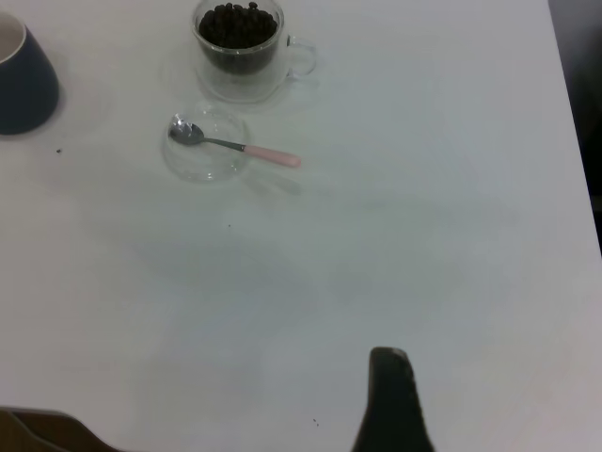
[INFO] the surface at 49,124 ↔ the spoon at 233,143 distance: 18.3 centimeters
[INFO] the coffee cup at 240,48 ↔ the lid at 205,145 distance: 9.8 centimeters
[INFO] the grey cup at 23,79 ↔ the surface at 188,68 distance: 16.6 centimeters
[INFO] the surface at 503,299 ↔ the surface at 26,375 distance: 39.3 centimeters
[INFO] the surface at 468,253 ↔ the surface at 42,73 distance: 42.2 centimeters
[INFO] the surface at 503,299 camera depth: 49.2 centimeters
